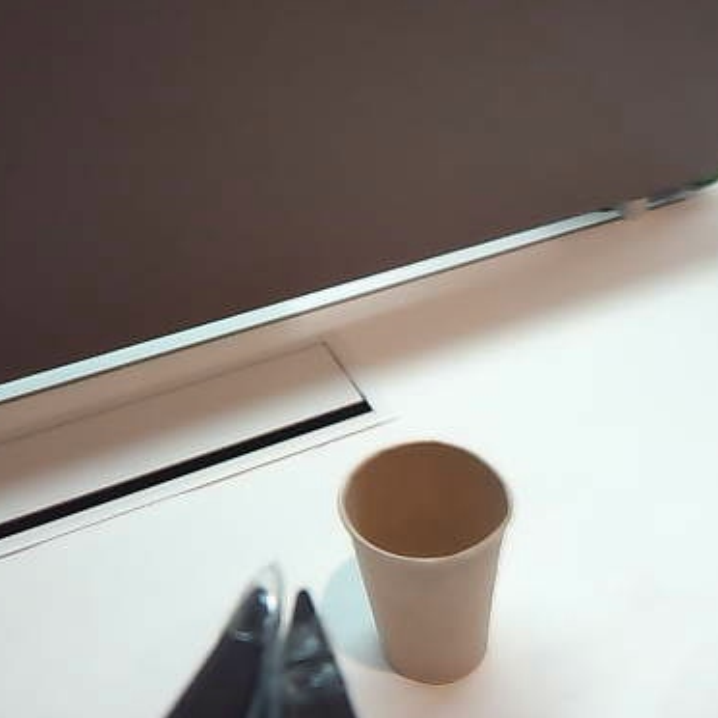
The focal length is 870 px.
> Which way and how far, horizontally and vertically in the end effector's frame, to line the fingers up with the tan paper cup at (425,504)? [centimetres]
right: 3.8cm and down: 22.5cm
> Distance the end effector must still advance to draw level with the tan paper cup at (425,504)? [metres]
0.254m
